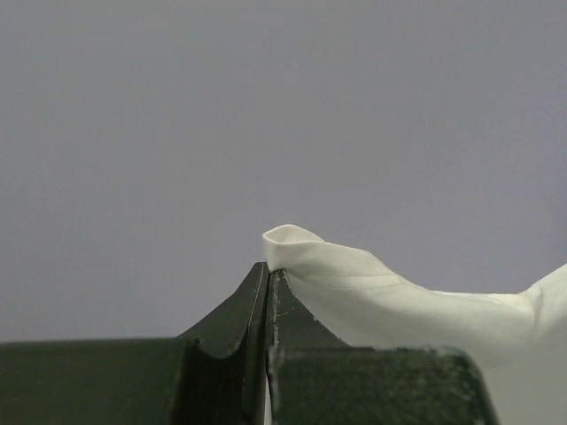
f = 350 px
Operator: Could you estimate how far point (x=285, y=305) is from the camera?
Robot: Approximately 9.7cm.
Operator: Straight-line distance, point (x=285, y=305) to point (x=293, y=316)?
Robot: Approximately 0.8cm.
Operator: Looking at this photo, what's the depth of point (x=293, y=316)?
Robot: Approximately 9.0cm.
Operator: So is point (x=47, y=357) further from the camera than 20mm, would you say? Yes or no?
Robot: Yes.
